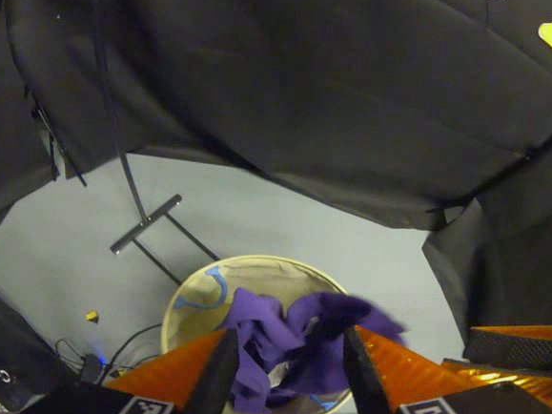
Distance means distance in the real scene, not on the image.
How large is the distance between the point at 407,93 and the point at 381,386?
2.071 feet

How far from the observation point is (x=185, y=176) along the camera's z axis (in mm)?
995

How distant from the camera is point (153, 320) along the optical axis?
74.0 cm

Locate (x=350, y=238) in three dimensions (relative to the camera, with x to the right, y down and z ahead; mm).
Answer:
(240, 119, 960)

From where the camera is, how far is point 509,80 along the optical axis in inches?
17.35

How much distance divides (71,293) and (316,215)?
0.84 m

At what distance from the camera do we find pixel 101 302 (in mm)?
746

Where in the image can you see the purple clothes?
[295,343]

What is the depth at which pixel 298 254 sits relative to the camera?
91.1 cm

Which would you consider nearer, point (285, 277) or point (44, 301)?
point (285, 277)

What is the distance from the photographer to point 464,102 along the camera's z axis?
1.724ft

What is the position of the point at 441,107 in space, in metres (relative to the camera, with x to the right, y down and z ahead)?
(0.357, -0.242, 0.554)

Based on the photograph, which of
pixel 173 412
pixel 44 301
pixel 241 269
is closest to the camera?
pixel 173 412

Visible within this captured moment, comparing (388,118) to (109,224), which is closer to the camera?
(388,118)

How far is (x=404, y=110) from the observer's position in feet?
1.94

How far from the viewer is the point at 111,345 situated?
68.0 centimetres

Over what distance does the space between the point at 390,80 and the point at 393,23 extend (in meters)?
0.14

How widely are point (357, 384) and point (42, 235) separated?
1119 millimetres

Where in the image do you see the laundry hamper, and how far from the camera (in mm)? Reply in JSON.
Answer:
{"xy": [195, 300], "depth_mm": 521}
